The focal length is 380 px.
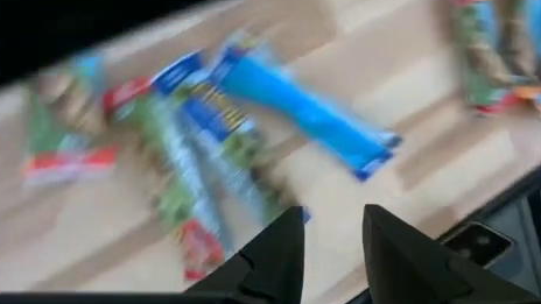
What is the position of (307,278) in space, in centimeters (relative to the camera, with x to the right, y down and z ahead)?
(2.9, 9.8, 28.9)

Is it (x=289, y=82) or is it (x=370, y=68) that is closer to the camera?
(x=289, y=82)

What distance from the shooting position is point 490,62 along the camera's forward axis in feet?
0.89

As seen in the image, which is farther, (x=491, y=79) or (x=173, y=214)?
(x=491, y=79)

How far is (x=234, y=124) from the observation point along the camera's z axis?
0.771 feet

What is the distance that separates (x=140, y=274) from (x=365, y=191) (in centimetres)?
16.9

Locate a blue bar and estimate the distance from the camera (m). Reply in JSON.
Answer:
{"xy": [306, 108], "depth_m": 0.247}

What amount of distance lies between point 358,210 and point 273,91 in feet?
0.39

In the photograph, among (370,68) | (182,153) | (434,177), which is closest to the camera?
(182,153)

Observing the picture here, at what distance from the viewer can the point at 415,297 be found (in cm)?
6.6

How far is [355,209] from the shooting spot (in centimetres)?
28.8

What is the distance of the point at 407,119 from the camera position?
284mm

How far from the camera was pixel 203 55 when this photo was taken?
238mm

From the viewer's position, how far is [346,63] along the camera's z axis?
0.26 meters

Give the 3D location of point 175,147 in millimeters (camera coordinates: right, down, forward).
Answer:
(-54, -3, 221)

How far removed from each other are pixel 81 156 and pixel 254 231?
11.9 cm

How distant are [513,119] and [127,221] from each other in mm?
317

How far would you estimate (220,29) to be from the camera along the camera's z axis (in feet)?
0.78
